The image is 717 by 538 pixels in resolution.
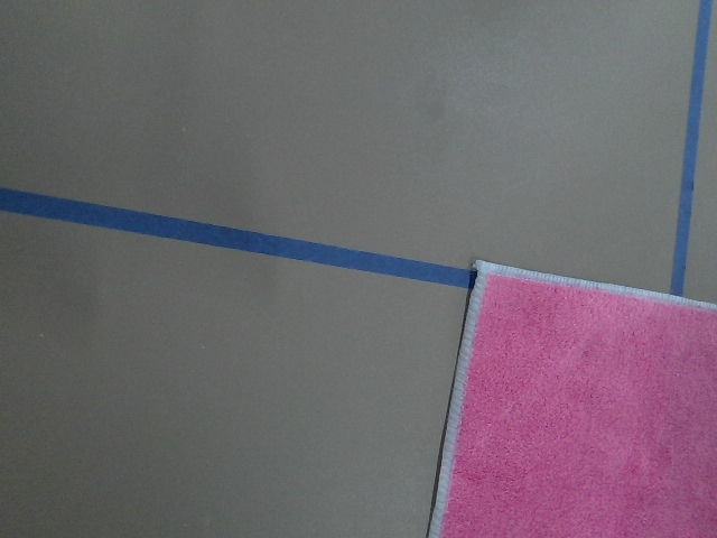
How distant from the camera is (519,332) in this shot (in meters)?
0.29

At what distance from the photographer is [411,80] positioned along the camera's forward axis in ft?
0.90

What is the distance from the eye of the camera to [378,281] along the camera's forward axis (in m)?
0.27

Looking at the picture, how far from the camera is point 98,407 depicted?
0.24 meters

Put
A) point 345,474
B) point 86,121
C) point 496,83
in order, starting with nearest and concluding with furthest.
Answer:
point 86,121, point 345,474, point 496,83

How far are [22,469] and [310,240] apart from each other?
165 millimetres

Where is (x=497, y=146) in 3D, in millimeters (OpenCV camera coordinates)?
(77, -69, 289)

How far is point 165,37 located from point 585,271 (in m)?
0.26

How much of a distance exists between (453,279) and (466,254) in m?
0.02

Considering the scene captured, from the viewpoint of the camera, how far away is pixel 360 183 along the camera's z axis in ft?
0.88

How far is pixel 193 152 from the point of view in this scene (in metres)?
0.25

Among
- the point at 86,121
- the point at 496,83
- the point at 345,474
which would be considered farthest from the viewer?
the point at 496,83

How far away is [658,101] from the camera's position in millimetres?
317

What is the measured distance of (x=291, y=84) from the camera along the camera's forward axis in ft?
0.85

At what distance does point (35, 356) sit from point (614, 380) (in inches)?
12.09

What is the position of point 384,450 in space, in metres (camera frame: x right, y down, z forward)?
(0.014, 0.094, 0.272)

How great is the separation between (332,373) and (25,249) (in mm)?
151

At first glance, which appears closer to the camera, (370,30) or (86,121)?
(86,121)

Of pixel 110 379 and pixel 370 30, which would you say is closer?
pixel 110 379

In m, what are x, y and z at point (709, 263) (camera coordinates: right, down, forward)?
(0.223, -0.005, 0.329)

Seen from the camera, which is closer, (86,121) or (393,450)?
(86,121)

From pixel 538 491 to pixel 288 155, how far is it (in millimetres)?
230

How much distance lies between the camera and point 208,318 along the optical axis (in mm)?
249
